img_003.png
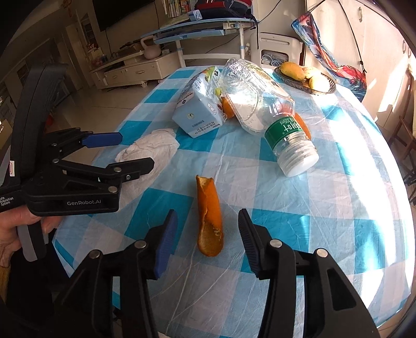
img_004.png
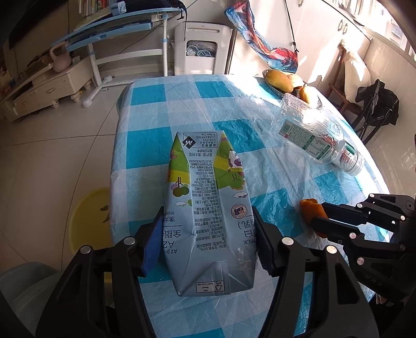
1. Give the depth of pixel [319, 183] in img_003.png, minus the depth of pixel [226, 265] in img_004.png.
2.1 inches.
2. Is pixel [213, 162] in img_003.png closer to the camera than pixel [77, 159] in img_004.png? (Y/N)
Y.
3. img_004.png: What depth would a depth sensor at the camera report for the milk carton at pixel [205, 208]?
Approx. 4.2 inches.
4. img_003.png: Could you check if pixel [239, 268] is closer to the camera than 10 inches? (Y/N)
Y.
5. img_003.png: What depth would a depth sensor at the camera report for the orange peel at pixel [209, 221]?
Approx. 4.5 inches.
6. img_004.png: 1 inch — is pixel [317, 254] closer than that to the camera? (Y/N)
N.
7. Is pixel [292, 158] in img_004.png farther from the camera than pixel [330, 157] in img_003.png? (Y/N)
Y.
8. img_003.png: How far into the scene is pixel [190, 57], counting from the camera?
Approx. 45.2 inches.
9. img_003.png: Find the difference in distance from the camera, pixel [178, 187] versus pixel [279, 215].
Approx. 1.2 inches.
